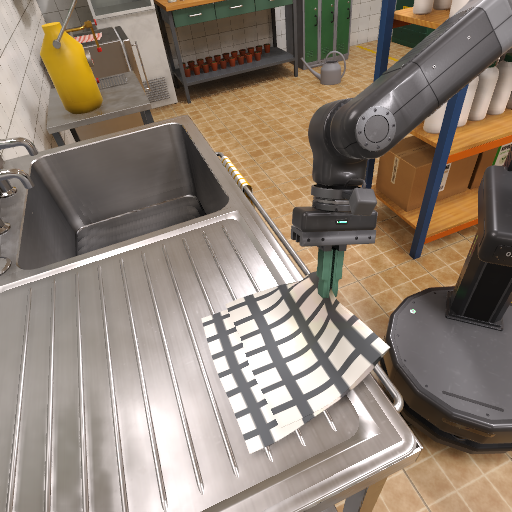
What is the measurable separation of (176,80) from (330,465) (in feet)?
14.624

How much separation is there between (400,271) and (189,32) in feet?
11.724

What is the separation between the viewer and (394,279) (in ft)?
5.937

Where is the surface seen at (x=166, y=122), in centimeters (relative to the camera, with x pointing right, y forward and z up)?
(-30.5, 124.7, 45.5)

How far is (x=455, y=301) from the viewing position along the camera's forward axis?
4.243ft

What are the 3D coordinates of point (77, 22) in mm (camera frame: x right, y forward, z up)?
(-1733, 3551, 2267)

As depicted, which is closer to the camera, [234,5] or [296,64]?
[234,5]

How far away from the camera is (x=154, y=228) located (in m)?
1.289

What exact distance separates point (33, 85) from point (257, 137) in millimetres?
1648

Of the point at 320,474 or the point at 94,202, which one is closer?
the point at 320,474

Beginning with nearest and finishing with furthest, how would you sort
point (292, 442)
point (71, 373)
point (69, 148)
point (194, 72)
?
point (292, 442) → point (71, 373) → point (69, 148) → point (194, 72)

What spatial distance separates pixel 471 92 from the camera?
59.71 inches

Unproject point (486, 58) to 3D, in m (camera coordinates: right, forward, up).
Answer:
(0.246, 0.390, 0.210)

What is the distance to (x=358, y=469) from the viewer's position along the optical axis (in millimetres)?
431

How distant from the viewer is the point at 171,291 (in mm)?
681

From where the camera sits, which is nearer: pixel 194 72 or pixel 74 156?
pixel 74 156

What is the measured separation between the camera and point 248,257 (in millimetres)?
727

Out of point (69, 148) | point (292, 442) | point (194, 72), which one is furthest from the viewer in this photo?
point (194, 72)

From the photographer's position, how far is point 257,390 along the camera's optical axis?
52.0 cm

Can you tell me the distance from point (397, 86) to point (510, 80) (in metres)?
1.610

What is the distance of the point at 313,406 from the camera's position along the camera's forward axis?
19.41 inches

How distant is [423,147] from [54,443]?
77.55 inches

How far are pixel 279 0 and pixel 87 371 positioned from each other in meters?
4.021
